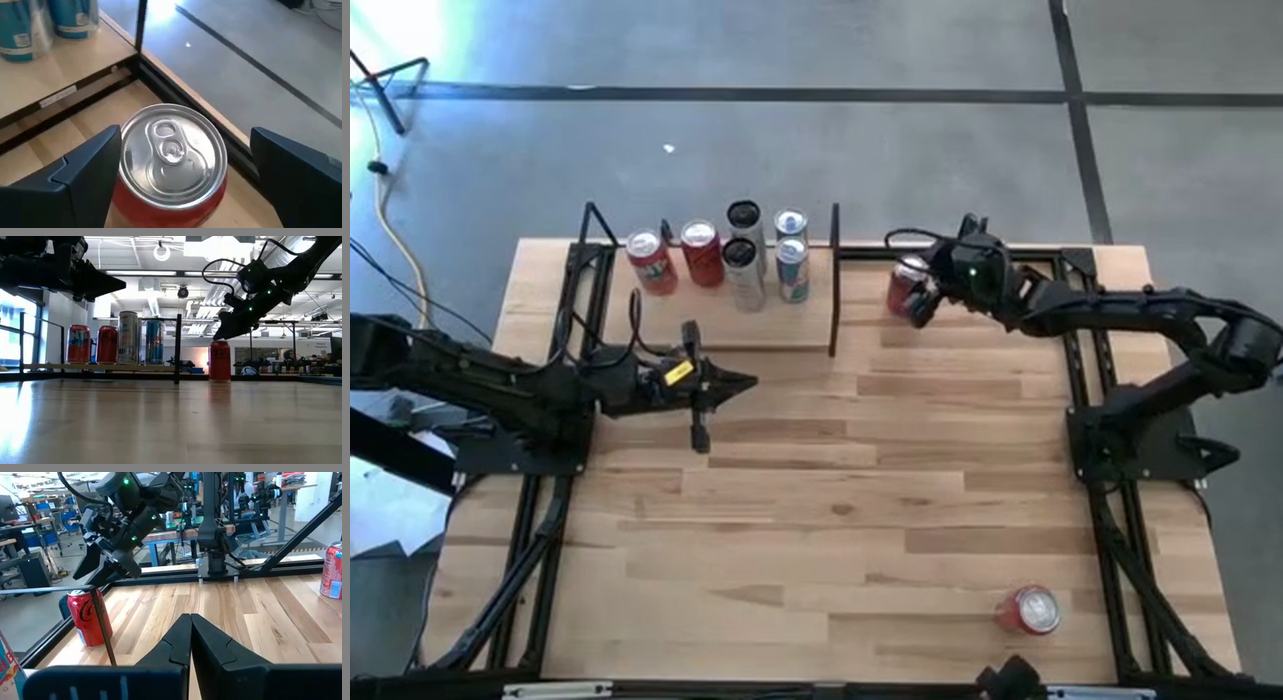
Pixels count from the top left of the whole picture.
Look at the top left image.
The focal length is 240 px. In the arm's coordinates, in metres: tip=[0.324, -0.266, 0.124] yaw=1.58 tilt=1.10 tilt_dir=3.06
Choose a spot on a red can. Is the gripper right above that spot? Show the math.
Red can: pixel (172, 155)
Going straight down, the gripper lands at: (186, 149)
Error right in the image ≈ -0.007 m
Error up in the image ≈ -0.004 m
Image right, in the arm's axes = (cos(yaw), sin(yaw)) = (cos(1.58), sin(1.58)) = (-0.009, 1.000)
Image up, in the arm's axes = (-sin(yaw), cos(yaw)) = (-1.000, -0.009)
Move = error right * image right + error up * image up = -0.007 * (-0.009, 1.000) + (-0.004) * (-1.000, -0.009) = (0.004, -0.007) m
New position = tip + move = (0.324, -0.266) + (0.004, -0.007) = (0.328, -0.273) m
Length of the move = sqrt(0.004^2 + (-0.007)^2) = 0.008 m
Lined up (within 0.02 m)? 0.008 < 0.02, so yes
